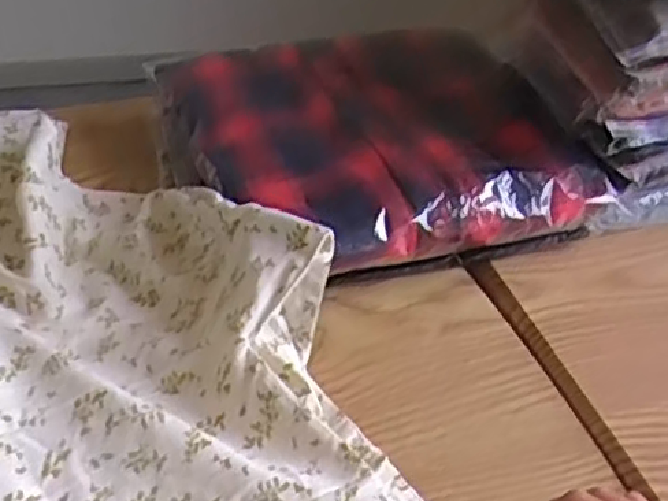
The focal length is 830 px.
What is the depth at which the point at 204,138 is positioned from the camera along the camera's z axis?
56.7 centimetres

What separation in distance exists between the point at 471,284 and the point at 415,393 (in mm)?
111

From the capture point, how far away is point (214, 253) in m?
0.514

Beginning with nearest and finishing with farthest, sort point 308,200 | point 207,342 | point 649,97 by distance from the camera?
point 207,342 → point 308,200 → point 649,97

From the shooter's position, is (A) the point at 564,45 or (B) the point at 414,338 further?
(A) the point at 564,45

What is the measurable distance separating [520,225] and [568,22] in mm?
155

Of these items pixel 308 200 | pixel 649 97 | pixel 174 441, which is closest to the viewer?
pixel 174 441

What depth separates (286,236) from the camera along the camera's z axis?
0.483 meters

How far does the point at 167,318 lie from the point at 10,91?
5.474 feet

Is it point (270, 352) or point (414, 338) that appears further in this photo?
point (414, 338)

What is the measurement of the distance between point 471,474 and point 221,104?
0.307m

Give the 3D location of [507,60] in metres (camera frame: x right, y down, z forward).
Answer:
(0.144, -0.158, 0.690)

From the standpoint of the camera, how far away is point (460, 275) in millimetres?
578

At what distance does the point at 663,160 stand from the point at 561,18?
12.5cm

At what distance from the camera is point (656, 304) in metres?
0.580

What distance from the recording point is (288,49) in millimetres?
657

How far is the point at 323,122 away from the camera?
1.960 ft

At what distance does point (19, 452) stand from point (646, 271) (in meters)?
0.434

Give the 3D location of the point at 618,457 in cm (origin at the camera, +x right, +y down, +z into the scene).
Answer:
(16.2, 11.8, 47.2)

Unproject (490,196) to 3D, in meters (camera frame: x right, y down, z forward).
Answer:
(0.103, -0.035, 0.543)

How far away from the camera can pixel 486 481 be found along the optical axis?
0.454m

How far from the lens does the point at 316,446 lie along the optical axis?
1.437 feet

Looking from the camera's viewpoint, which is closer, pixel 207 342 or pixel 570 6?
pixel 207 342
